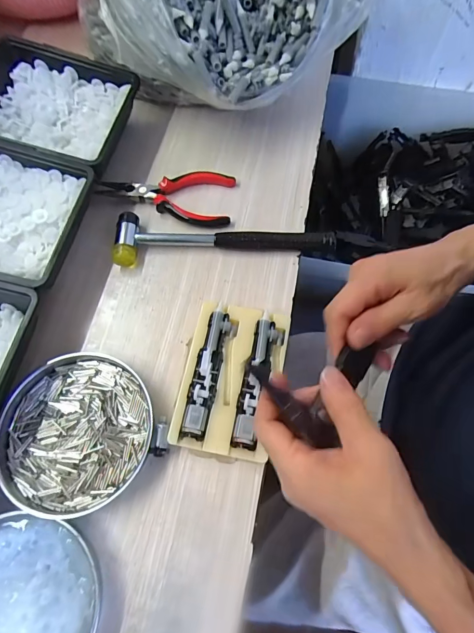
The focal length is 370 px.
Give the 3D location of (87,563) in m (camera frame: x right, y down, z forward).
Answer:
(-0.119, 0.198, 0.294)

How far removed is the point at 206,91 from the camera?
40.1 cm

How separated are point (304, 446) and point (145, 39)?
415 mm

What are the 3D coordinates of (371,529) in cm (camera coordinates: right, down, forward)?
(7.7, 12.2, 20.7)

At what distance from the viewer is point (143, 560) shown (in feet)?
1.000

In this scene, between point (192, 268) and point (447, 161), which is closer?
point (192, 268)

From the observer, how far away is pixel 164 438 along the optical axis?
323 mm

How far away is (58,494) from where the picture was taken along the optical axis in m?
0.314

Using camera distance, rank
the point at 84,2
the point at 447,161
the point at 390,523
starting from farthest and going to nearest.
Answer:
the point at 447,161 > the point at 84,2 > the point at 390,523

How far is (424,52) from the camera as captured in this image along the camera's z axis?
0.546 metres

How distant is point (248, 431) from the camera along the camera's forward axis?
12.27 inches

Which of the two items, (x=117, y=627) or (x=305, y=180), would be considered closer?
(x=117, y=627)

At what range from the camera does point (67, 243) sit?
1.252 ft

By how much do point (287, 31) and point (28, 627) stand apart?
608mm

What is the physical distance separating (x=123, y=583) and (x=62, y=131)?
0.473 metres

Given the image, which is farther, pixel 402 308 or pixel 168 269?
pixel 168 269

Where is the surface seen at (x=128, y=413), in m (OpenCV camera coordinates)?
(-0.100, 0.090, 0.342)

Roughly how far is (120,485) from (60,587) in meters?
0.083

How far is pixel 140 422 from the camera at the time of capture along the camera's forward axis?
33.8 centimetres

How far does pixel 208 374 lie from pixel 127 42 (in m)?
0.355

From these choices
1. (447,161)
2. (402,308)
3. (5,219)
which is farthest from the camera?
(447,161)

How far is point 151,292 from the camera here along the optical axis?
39.6 cm

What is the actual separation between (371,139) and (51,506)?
2.317ft
